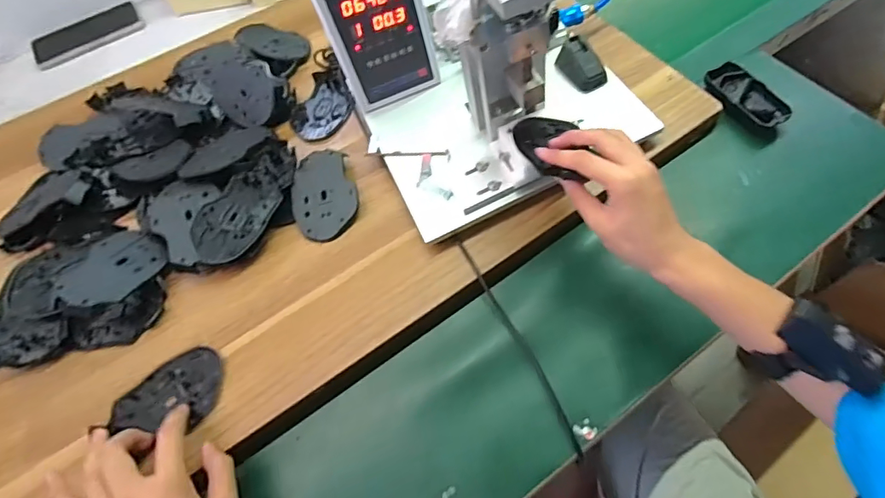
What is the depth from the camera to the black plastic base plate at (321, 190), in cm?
56.7
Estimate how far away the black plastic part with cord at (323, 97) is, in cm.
66.9
